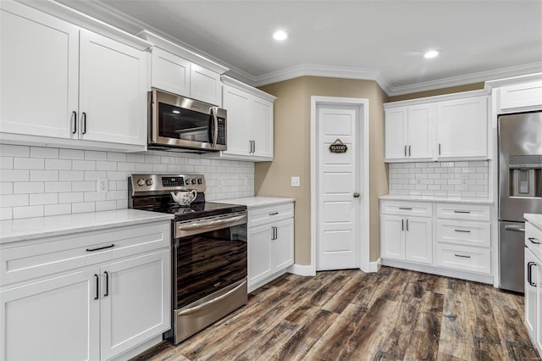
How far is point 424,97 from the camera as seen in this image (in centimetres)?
397

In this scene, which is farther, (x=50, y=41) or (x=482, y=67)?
(x=482, y=67)

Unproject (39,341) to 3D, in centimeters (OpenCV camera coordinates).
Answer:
(-117, 82, 146)

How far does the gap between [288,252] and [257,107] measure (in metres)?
1.80

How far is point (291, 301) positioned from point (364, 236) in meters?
1.41

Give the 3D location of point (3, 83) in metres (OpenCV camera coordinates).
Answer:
(-1.44, -0.52, 1.56)

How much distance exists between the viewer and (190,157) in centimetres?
304

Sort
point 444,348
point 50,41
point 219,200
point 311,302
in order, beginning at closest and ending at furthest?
1. point 50,41
2. point 444,348
3. point 311,302
4. point 219,200

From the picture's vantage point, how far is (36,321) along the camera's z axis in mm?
1455

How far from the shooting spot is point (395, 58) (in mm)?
3318

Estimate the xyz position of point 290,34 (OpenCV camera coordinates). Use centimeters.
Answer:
(19, -141, 279)

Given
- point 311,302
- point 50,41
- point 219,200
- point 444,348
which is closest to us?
point 50,41

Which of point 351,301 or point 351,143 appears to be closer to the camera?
point 351,301

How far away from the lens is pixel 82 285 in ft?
5.33

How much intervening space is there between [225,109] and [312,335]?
2.21 metres

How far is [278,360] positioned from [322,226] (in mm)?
1994

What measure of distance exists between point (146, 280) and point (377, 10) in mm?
2737

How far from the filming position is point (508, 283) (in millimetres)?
3047

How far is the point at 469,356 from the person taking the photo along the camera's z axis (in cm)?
196

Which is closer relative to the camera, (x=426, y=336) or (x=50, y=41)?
(x=50, y=41)

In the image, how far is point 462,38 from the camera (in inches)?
113

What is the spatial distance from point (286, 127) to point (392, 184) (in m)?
1.93

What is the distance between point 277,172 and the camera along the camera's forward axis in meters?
3.78
